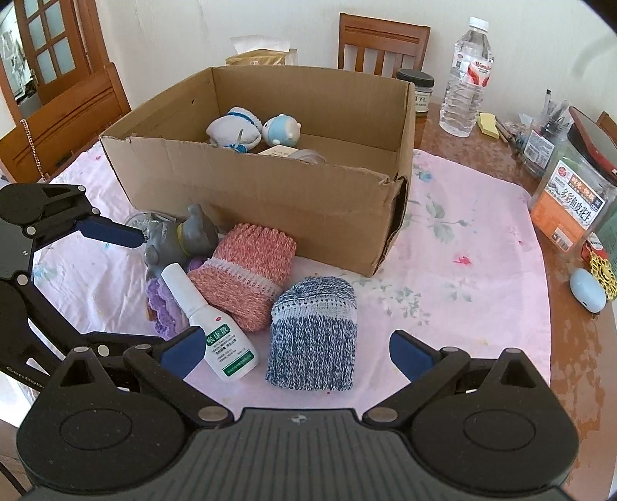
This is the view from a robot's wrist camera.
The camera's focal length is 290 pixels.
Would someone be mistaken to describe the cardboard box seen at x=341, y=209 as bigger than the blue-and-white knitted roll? no
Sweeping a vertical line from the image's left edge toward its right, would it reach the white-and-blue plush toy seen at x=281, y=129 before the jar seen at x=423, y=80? yes
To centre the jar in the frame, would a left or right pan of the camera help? right
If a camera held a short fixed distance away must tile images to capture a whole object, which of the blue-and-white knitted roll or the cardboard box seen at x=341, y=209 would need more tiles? the cardboard box
